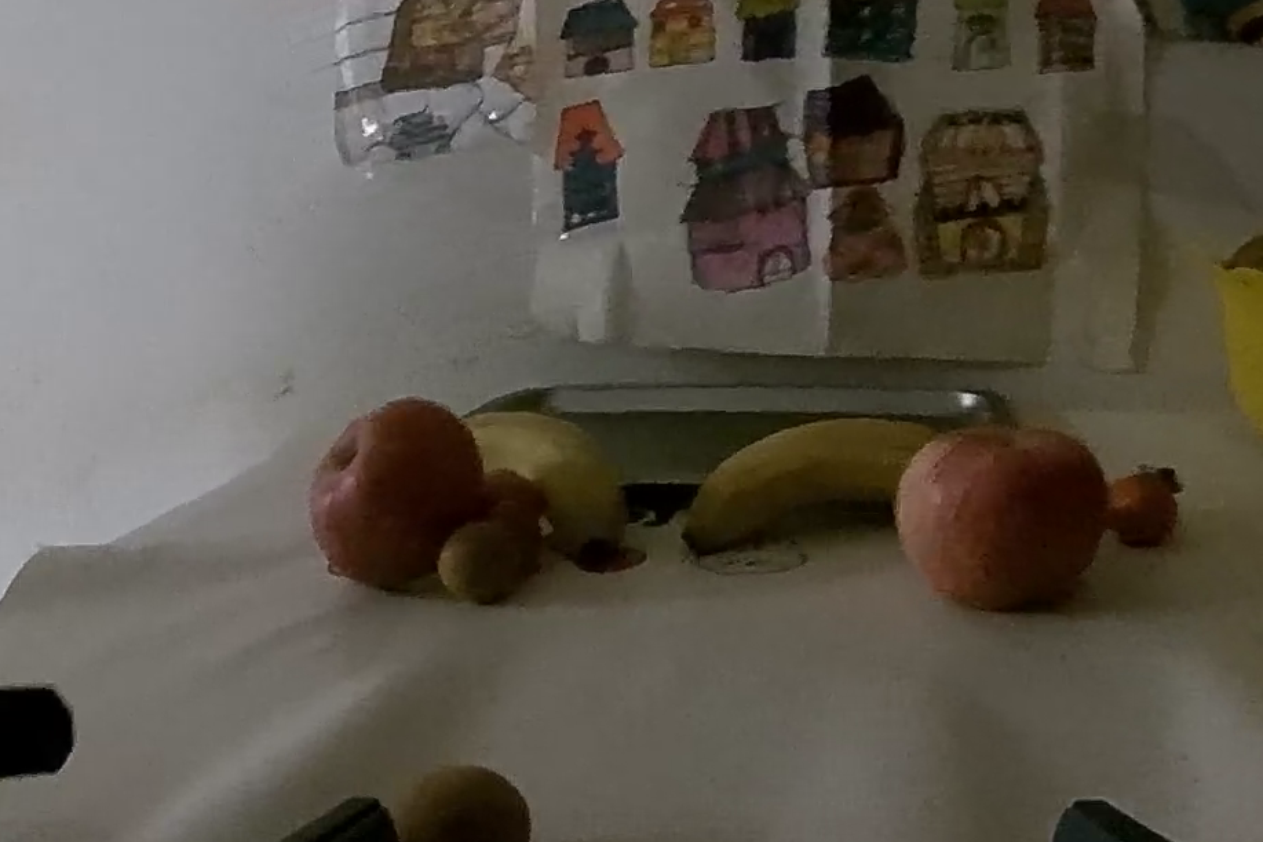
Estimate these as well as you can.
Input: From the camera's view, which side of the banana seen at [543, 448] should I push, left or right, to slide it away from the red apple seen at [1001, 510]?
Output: right
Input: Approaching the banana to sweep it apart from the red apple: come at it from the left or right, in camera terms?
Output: right
